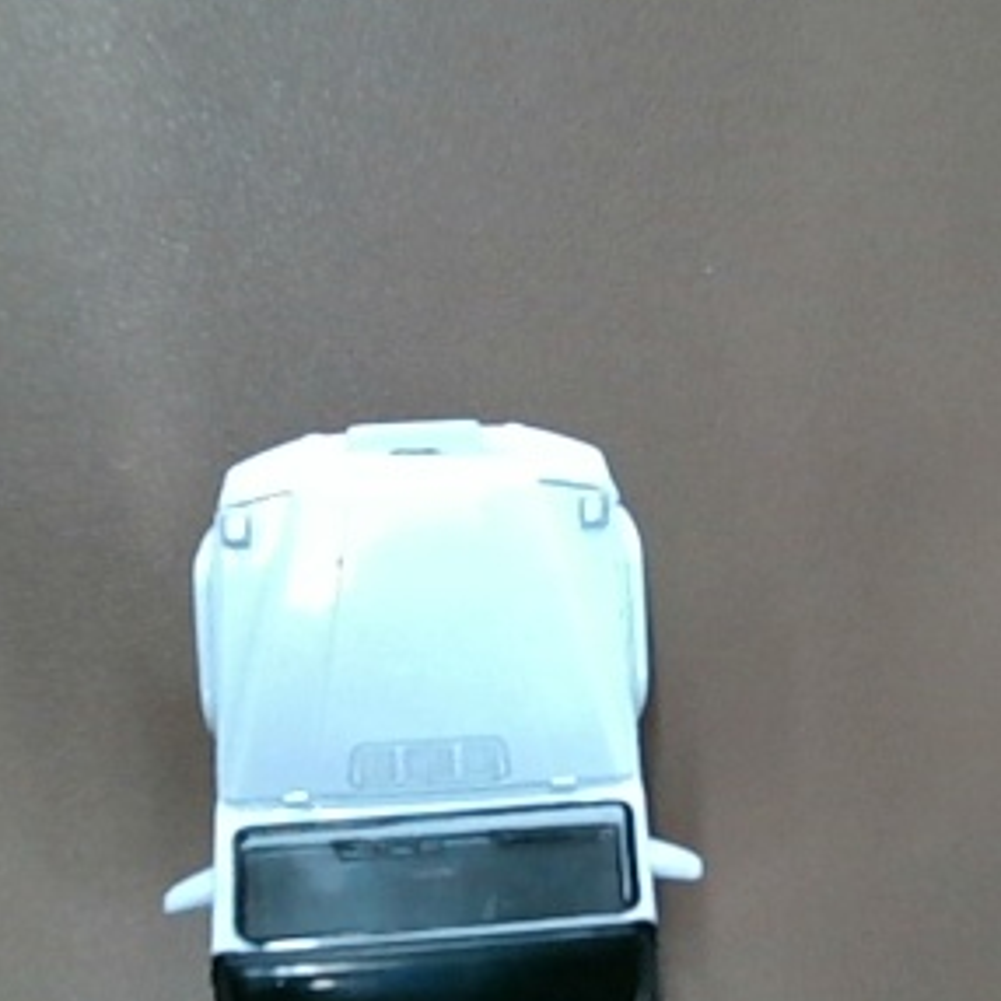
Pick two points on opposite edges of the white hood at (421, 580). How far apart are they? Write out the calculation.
Physical size ≈ 4.3 cm
Endpoints: (421, 425), (421, 803)
Apparent size = 803 − 425 = 378 px
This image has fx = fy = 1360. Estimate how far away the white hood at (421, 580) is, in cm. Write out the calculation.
Depth = focal length × physical size / apparent size = 1360 × 4.3 / 378 = 15.5 cm
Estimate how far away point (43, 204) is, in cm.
17.0
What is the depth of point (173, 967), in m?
0.178
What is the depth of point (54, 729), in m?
0.174
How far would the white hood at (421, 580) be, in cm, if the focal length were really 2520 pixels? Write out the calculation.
Depth = focal length × physical size / apparent size = 2520 × 4.3 / 378 = 28.7 cm
